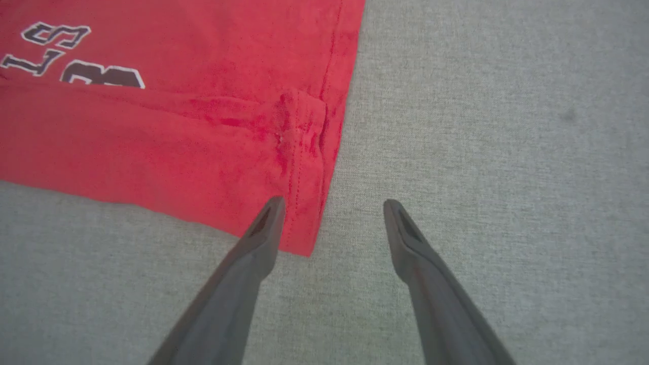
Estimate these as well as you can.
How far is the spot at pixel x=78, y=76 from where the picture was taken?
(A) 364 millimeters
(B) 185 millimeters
B
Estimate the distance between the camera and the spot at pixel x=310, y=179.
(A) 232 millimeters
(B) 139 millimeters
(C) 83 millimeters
B
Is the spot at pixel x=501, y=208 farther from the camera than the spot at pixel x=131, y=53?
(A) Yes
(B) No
B
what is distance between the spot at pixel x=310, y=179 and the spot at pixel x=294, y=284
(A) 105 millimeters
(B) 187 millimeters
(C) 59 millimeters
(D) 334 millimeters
C
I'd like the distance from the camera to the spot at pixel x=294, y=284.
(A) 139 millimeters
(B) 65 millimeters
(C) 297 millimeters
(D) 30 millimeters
A
